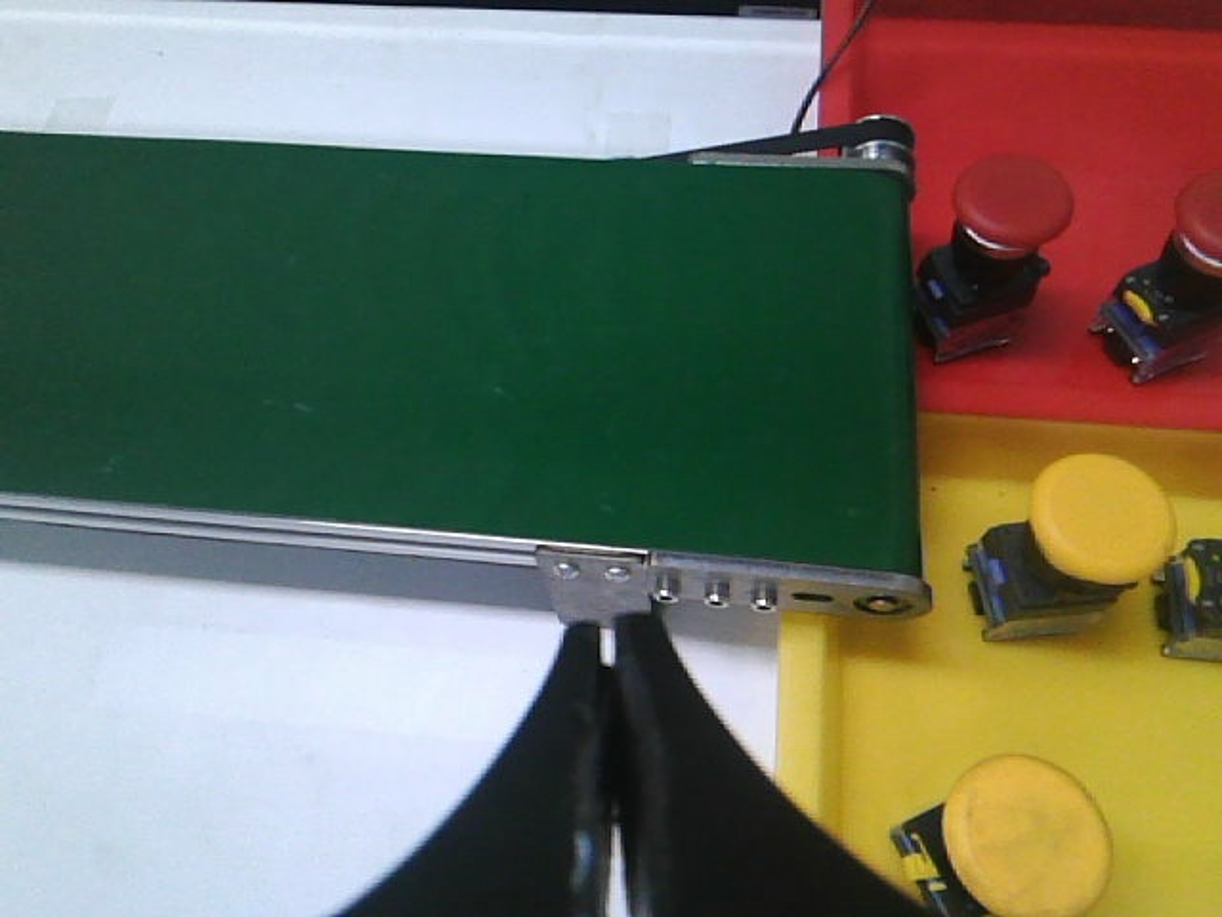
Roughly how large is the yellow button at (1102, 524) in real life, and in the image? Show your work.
Actual span ≈ 3.7 cm
Edges: (1102, 455), (1102, 583)
Span in the image = 583 - 455 = 128 px
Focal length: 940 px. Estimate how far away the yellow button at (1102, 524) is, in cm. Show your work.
Depth = focal length * actual span / span in the image = 940 * 3.7 / 128 = 27.2 cm
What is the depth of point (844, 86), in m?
0.41
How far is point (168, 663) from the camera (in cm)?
34.2
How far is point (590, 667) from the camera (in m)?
0.10
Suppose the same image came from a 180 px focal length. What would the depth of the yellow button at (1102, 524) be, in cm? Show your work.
Depth = focal length * actual span / span in the image = 180 * 3.7 / 128 = 5.2 cm
